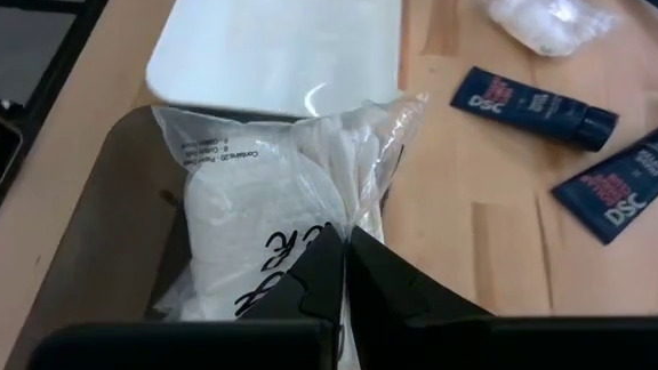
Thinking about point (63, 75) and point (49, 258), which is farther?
point (63, 75)

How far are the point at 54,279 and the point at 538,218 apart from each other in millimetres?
271

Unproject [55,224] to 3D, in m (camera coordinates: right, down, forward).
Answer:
(-0.180, 0.026, 0.237)

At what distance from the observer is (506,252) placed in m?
0.239

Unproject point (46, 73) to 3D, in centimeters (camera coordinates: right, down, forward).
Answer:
(-23.0, -9.1, 29.2)

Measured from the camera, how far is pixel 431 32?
0.321 meters

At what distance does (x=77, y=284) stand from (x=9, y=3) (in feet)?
6.601

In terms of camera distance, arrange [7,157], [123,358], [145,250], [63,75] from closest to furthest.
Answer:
[123,358]
[145,250]
[7,157]
[63,75]

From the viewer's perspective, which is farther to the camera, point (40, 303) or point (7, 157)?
point (7, 157)

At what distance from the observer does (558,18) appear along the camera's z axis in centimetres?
29.5

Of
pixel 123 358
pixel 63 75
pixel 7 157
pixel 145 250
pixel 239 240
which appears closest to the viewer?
pixel 123 358

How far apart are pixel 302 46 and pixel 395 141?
202mm

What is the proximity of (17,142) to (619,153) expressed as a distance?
411 mm

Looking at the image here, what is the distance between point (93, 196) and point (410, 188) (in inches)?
7.39

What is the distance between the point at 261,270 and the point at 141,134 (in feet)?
0.366

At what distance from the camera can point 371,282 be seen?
0.252 ft

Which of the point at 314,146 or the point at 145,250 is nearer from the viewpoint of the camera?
the point at 314,146

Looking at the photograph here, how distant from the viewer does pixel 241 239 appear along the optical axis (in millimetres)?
126

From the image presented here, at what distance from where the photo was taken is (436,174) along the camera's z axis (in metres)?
0.263

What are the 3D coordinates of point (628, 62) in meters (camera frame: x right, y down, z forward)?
(0.243, -0.099, 0.309)

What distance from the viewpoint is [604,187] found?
249 mm

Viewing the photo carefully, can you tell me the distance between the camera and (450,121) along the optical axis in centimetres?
28.2

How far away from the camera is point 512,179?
0.859 feet
